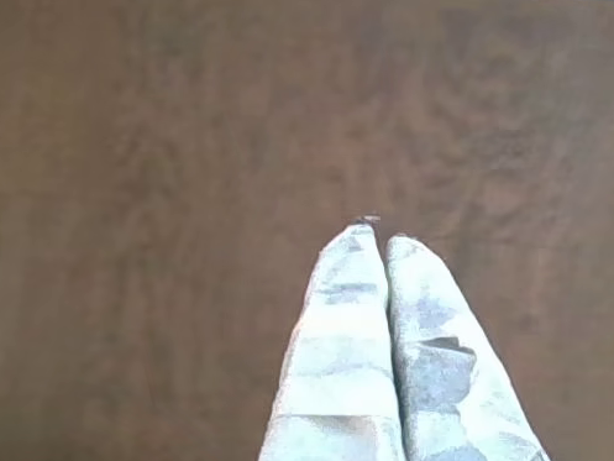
What is the depth value of the spot at (x=187, y=225)?
68.2 cm
Estimate depth: the spot at (x=92, y=250).
68.0 cm
Could you estimate how far the spot at (x=80, y=346) is from the camera?
66.5 cm
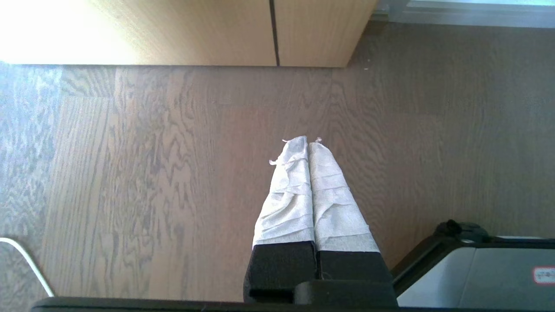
What is the depth value of the spot at (x=503, y=49)?
68.4 cm
Estimate depth: the spot at (x=519, y=194).
66.1 cm
Could you estimate how far the spot at (x=450, y=86) is from the camera?
68.1 cm
